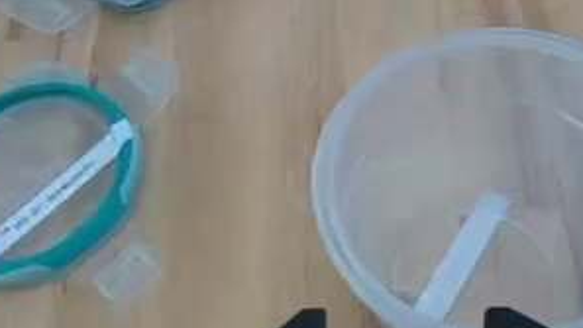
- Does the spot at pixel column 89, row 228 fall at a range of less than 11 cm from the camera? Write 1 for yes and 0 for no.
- 0
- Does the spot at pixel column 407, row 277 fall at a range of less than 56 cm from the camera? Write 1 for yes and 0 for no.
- 1
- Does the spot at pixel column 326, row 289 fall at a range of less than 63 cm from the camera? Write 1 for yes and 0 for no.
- 1
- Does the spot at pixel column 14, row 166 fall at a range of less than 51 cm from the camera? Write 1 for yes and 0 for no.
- 1
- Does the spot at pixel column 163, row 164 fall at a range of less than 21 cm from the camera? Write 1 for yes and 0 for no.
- 0
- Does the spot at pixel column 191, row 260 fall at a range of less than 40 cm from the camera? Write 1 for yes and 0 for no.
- 1
